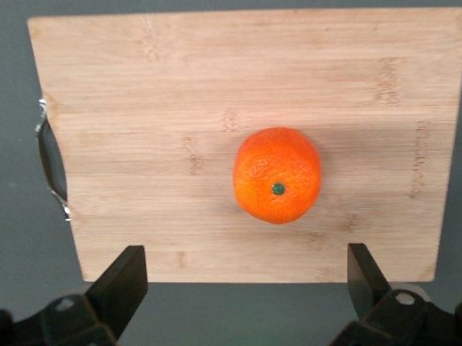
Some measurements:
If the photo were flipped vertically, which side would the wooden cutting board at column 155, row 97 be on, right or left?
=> Left
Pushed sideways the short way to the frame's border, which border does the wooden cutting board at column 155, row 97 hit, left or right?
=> Left
